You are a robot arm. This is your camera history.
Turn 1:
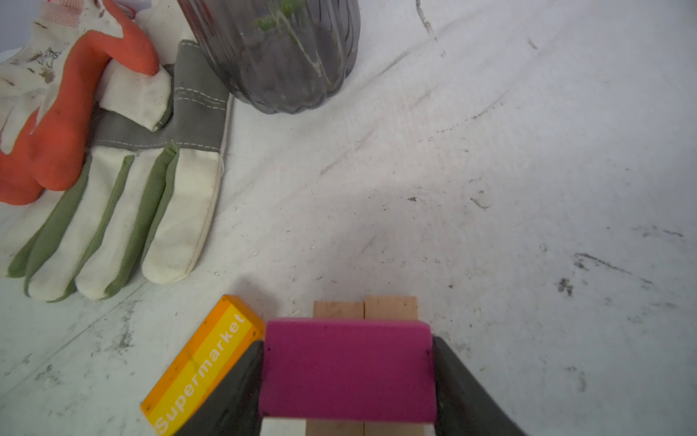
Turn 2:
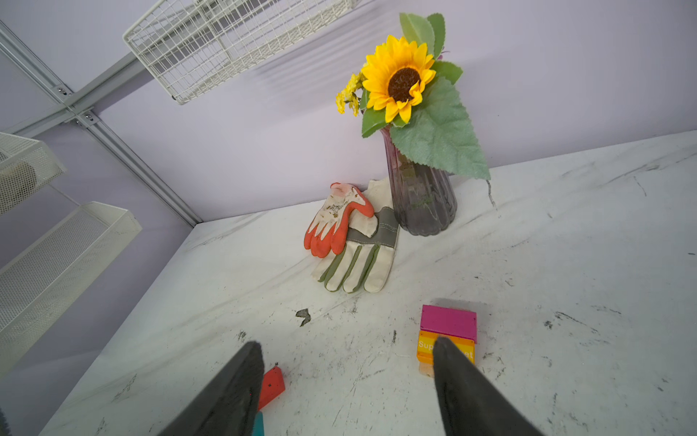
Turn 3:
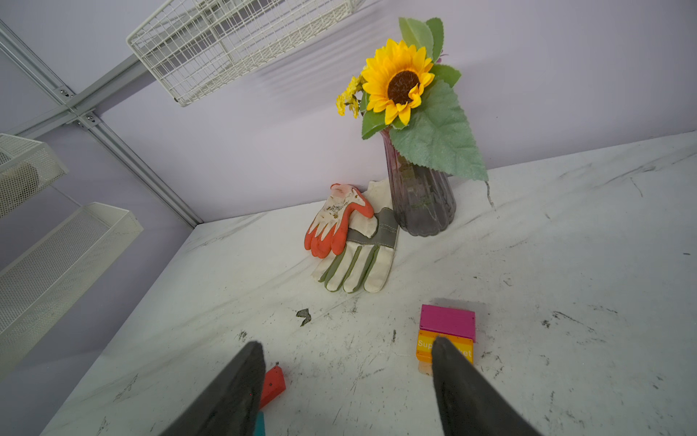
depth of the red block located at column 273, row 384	13.2 inches
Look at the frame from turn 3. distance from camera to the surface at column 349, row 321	14.5 inches
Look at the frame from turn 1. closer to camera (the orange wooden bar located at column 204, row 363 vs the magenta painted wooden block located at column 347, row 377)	the magenta painted wooden block
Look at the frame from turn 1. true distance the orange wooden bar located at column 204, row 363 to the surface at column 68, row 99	7.4 inches
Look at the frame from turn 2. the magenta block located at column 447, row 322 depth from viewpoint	11.2 inches
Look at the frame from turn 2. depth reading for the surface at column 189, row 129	23.1 inches
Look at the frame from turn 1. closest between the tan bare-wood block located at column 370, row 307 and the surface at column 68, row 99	the tan bare-wood block located at column 370, row 307
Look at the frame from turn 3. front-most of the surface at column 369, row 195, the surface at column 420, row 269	the surface at column 420, row 269
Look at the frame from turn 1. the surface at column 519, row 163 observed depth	5.7 inches
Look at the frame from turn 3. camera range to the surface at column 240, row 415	3.0 inches
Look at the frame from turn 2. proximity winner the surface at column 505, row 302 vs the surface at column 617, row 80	the surface at column 505, row 302
